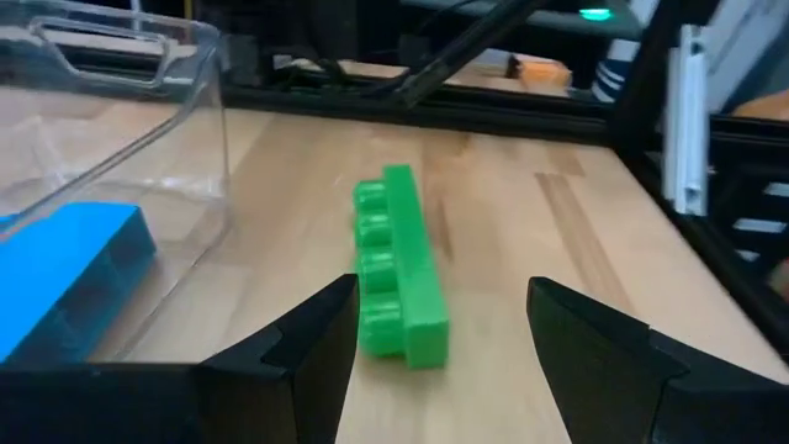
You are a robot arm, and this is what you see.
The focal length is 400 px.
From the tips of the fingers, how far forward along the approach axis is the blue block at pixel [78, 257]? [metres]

0.057 m or so.

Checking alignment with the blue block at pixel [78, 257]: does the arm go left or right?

Left, no doubt.

